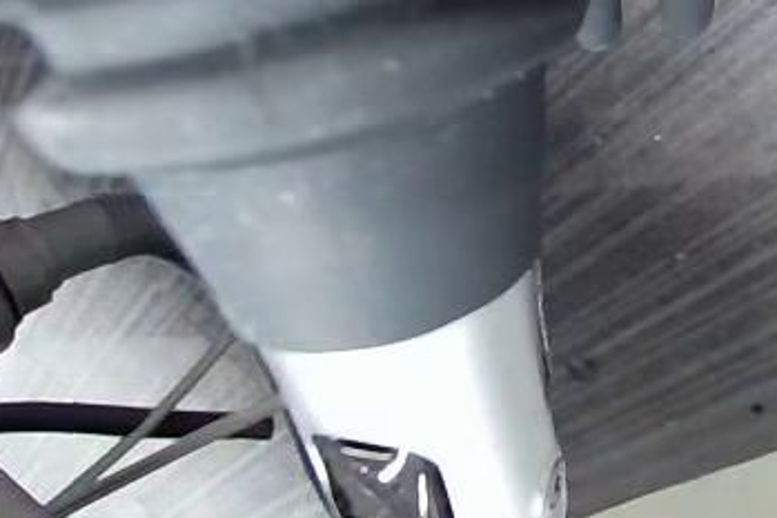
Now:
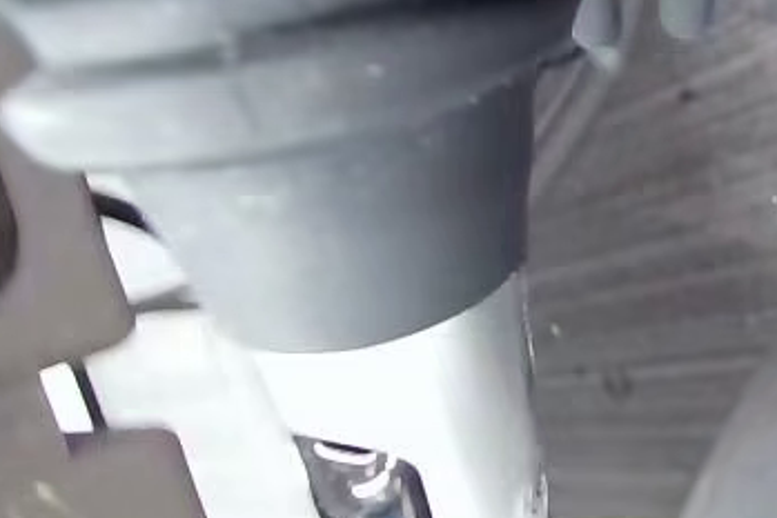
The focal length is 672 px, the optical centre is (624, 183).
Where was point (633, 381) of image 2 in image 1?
[594, 359]
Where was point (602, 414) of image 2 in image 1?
[579, 402]
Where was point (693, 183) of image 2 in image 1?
[580, 155]
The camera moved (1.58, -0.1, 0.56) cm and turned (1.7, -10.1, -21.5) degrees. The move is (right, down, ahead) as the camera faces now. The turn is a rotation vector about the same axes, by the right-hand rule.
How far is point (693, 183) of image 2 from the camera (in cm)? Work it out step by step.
Same point in image 1: (580, 155)
Lens distortion: small
With the camera's turn undone = (580, 155) rotated by (-1.7, 10.1, 21.5) degrees = (706, 182)
Shift in x = 706 − 693 = 13 px
Pixels from centre = 706 − 624 = 82 px
Depth = (focal length × move right − pixels from centre × move ahead) / shift = (672 × 1.58 − 82 × 0.56) / 13 = (1061.76 − 45.92) / 13 = 1015.84 / 13 = 78.1 cm
